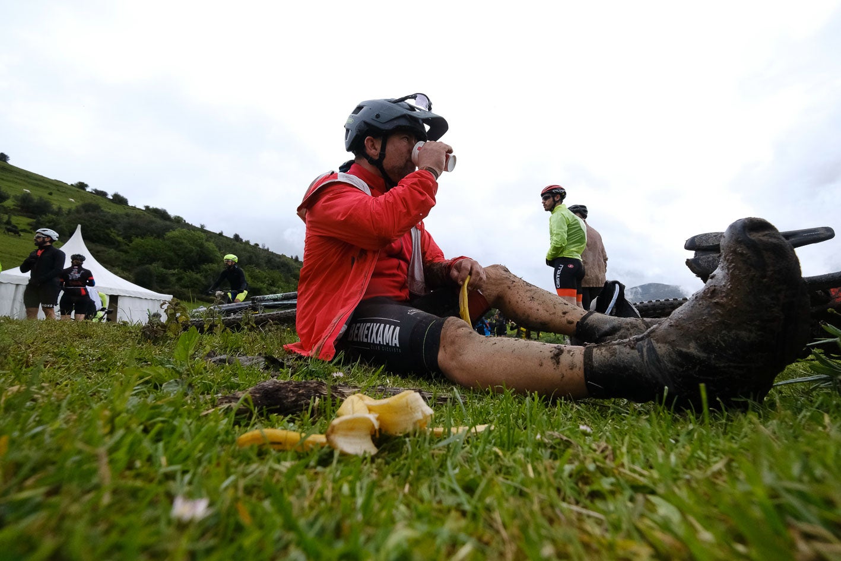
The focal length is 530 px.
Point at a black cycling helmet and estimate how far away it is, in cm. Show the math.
Pixel: (393, 119)
Edges: (345, 124), (443, 117)
Size in the image = √((443 - 345)² + (124 - 117)²) = 98 px
Actual size ≈ 26.4 cm
Depth = focal length × actual size / size in the image = 530 × 26.4 / 98 = 142.8 cm
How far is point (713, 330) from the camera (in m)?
0.727
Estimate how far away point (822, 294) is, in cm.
99.5
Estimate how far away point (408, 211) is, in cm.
117.5
